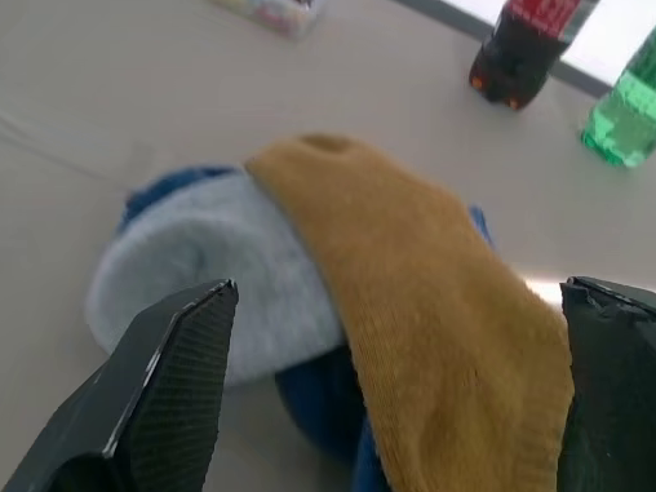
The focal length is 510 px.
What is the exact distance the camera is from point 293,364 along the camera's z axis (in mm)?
151

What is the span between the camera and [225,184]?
18.0cm

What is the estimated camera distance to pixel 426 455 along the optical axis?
0.129 meters

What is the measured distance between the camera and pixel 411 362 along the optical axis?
0.143m

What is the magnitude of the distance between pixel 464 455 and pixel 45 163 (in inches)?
7.72

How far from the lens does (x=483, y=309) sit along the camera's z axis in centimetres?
16.3

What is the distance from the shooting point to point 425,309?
0.155m

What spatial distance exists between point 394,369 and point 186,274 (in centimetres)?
7.3

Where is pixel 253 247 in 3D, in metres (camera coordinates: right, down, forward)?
(-0.024, 0.000, 0.165)

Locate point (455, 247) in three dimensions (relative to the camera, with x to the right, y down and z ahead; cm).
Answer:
(4.5, 0.0, 17.8)

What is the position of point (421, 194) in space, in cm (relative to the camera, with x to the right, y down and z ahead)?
(3.6, -2.0, 19.1)

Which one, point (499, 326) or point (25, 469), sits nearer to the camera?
point (25, 469)

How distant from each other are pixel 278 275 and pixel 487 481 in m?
0.083

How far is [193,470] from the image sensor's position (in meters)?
0.078

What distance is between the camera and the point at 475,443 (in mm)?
135

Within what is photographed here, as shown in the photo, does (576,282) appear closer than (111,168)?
Yes

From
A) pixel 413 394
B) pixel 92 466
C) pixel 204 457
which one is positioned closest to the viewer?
pixel 92 466

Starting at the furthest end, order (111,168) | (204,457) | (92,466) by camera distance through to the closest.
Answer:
(111,168) > (204,457) > (92,466)

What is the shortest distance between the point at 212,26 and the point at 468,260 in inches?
10.55

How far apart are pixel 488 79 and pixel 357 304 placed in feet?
1.130

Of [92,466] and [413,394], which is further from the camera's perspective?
[413,394]

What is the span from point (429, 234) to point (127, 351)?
0.408ft

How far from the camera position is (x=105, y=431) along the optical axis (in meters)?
0.061
